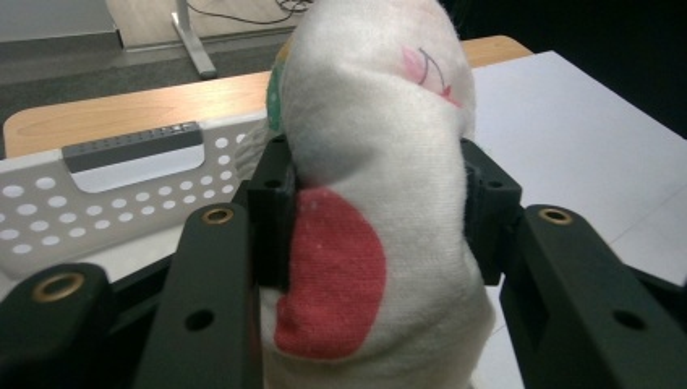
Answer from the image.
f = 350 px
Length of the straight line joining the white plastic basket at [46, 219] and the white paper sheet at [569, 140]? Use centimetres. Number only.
55.4
